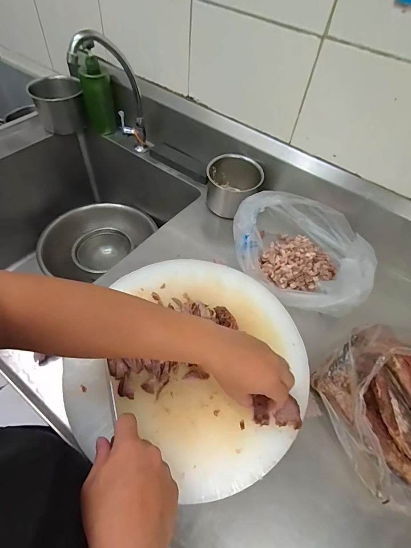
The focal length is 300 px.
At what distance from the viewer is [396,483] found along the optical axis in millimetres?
448

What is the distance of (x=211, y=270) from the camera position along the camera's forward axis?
1.816 feet

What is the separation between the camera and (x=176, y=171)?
0.87 metres

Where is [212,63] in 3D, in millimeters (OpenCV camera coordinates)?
(20, -567, 817)

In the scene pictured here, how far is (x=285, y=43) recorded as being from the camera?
2.483ft

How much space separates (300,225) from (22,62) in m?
1.40

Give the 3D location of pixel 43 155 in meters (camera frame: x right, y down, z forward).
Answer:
(-0.490, -0.358, 0.917)

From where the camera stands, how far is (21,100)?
4.757ft

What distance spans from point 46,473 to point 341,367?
1.347ft

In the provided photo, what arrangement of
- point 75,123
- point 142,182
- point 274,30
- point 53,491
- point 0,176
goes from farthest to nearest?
point 142,182 → point 75,123 → point 0,176 → point 274,30 → point 53,491

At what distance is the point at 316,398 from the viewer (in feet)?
1.71

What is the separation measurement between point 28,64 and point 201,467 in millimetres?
1639

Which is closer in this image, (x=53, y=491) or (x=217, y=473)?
(x=53, y=491)

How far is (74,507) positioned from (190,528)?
21.9 cm

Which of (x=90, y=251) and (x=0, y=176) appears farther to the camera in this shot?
(x=90, y=251)

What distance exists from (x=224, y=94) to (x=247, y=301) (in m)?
0.71

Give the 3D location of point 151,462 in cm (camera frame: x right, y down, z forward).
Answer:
(-4.9, 17.3, 27.9)

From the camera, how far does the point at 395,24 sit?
481 mm

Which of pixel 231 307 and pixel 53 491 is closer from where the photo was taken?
pixel 53 491

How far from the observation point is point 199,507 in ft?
1.37

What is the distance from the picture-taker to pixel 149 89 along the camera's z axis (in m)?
0.86

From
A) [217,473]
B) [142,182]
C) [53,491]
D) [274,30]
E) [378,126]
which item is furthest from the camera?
[142,182]

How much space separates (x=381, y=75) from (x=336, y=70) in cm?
8.2
